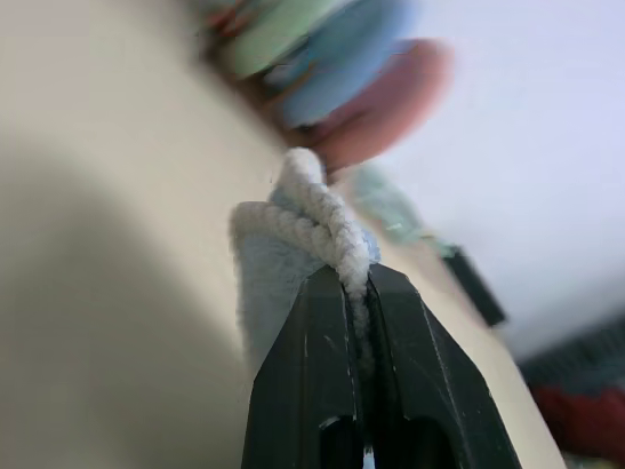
Input: What's the distance to the piped edging @ [326, 221] from the camera position (mm)?
Output: 96 mm
Input: Estimate the distance between the camera and the spot at pixel [326, 198]. Give it in mm.
Output: 100 mm
Input: What's the range from the camera to the spot at pixel [283, 23] (mm)?
Output: 415 mm
Input: I'm checking: the spot at pixel [286, 4] further than 700 mm from the camera? Write 1 for yes and 0 for no.
Output: 0
Input: Which is farther from the spot the photo was taken from, the spot at pixel [417, 355] or the spot at pixel [393, 206]?
Output: The spot at pixel [393, 206]
